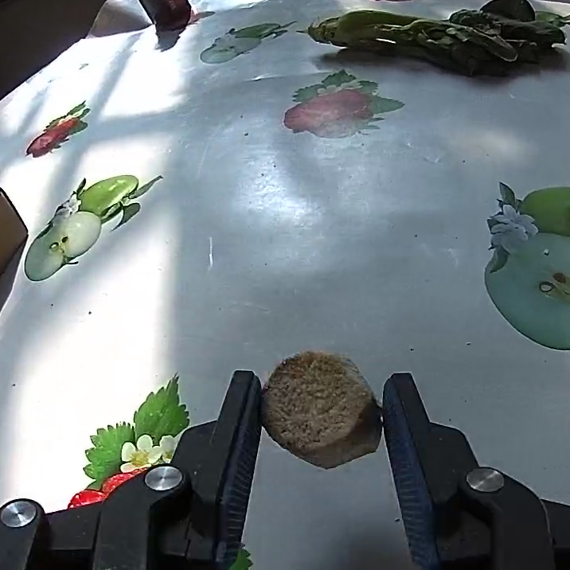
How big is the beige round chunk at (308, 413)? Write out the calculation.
Actual size ≈ 2.6 cm
Opposite edges: (267, 431), (369, 388)
Size in pixels = √((369 − 267)² + (431 − 388)²) = 111 px
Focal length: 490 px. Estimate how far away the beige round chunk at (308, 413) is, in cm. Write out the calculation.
Depth = focal length × actual size ÷ size in pixels = 490 × 2.6 ÷ 111 = 11.5 cm
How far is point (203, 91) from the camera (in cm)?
36.5
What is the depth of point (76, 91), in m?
0.46
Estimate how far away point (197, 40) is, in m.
0.47
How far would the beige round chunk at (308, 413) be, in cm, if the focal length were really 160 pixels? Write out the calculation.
Depth = focal length × actual size ÷ size in pixels = 160 × 2.6 ÷ 111 = 3.7 cm
